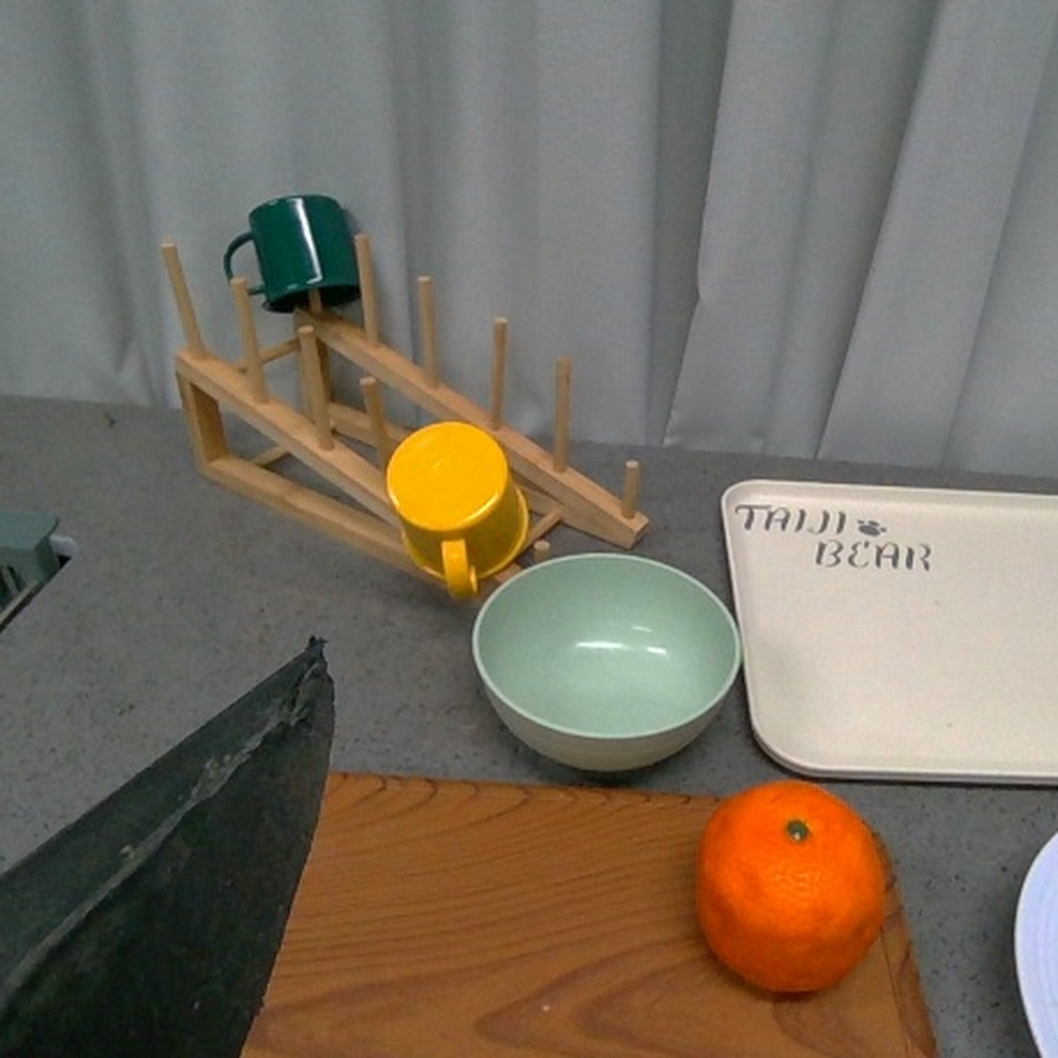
Input: Do you know how wide the orange near <791, 883> is?
1. 14.1 centimetres 2. 7.3 centimetres
Output: 2.
Input: Give me the range from the camera to the orange near <791, 883>.
1. 33.2 centimetres 2. 66.4 centimetres 3. 265.7 centimetres 4. 132.8 centimetres
Output: 1.
Input: Tell me the distance between the orange near <791, 883> and the dark green mug near <300, 250>.
1. 239.6 centimetres 2. 113.6 centimetres 3. 53.9 centimetres
Output: 3.
